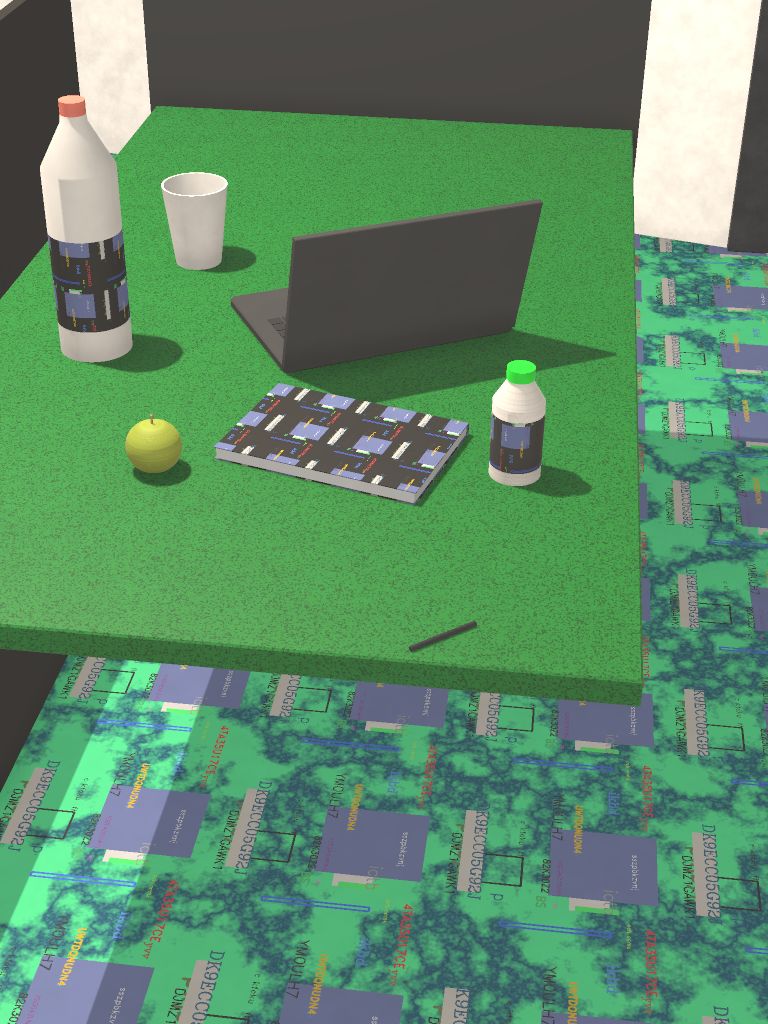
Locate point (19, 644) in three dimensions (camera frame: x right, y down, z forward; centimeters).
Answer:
(-34.1, 12.4, 142.3)

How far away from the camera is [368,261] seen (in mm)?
1757

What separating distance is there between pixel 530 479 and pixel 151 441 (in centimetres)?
40.4

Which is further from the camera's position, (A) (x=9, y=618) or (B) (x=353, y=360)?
(B) (x=353, y=360)

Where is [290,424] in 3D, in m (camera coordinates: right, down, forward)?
(-0.105, -0.098, 1.703)

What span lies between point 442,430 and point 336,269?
22.8 centimetres

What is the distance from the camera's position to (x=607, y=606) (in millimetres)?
1446

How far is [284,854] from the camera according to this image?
2.470 metres

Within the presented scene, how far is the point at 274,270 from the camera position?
2.094 meters

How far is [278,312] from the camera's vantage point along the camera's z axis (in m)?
1.954

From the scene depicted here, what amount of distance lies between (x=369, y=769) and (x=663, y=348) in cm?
179.9

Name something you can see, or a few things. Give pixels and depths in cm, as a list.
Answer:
- laptop (396, 287): 180.4 cm

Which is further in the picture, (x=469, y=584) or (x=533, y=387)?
(x=533, y=387)

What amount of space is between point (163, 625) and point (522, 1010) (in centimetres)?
109.0

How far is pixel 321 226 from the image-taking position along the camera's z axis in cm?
222.7

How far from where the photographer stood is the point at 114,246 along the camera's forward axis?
70.83 inches

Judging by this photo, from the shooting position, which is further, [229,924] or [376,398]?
[229,924]

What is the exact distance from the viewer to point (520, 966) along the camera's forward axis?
2.282 metres
